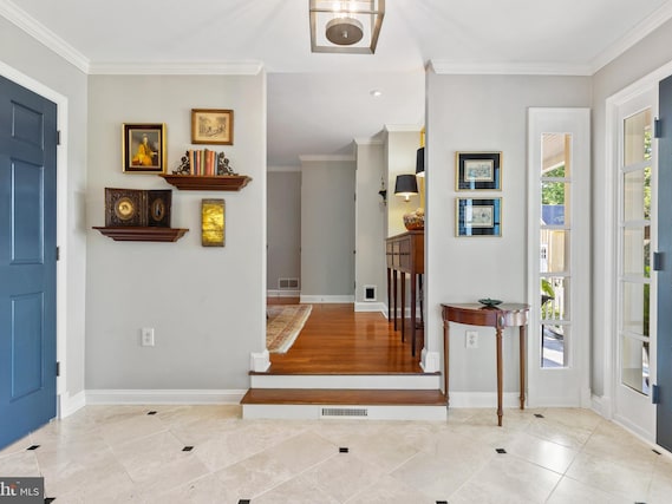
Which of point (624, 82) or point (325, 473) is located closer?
point (325, 473)

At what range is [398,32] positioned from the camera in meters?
2.51

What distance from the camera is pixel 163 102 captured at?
2939 mm

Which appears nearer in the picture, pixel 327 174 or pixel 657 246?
pixel 657 246

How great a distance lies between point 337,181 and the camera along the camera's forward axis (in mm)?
6547

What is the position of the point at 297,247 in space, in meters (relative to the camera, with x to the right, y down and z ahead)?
(-0.75, -0.09, 7.31)

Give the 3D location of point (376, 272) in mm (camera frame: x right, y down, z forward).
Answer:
(609, 303, 5747)

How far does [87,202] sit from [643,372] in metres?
4.07

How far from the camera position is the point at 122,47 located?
273cm

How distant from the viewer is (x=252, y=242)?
2953mm

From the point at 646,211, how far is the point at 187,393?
3455 millimetres

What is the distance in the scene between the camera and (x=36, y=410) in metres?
2.51

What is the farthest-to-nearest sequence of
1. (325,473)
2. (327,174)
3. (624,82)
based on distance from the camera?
(327,174) → (624,82) → (325,473)

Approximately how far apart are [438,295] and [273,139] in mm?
3620

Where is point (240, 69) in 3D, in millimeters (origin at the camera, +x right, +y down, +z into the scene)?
(-732, -1402, 2920)

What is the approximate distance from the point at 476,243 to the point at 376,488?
1.82 m

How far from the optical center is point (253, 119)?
116 inches

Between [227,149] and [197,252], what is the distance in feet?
2.71

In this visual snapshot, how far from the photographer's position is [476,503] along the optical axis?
1.80 m

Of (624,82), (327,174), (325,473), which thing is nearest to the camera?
(325,473)

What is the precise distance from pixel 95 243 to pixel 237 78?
5.49 ft

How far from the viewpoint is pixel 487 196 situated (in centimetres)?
289
